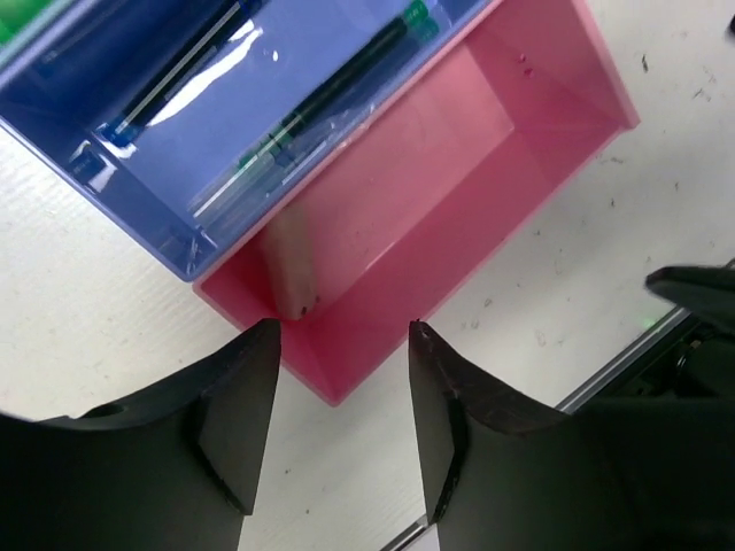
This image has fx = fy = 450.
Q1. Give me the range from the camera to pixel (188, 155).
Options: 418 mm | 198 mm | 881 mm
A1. 198 mm

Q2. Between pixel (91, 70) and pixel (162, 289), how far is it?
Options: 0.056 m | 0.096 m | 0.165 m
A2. 0.096 m

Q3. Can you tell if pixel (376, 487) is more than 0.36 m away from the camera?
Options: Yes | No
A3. No

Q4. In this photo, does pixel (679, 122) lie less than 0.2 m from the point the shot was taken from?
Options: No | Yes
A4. No

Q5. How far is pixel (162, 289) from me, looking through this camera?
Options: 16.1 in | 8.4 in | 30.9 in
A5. 8.4 in

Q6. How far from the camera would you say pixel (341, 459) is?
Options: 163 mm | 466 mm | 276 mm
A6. 276 mm

